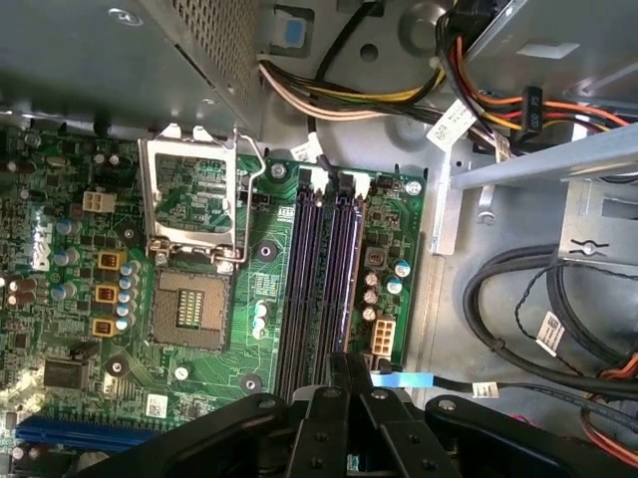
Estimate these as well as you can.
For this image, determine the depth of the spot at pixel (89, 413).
~22.1 centimetres
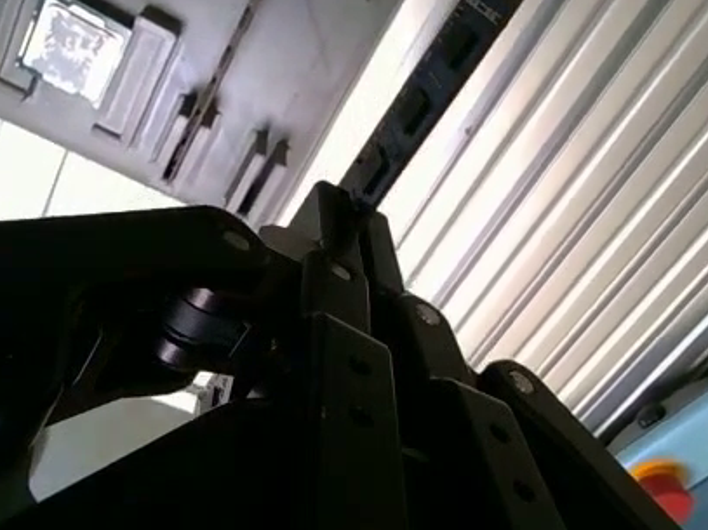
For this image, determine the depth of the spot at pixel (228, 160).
~31.0 centimetres
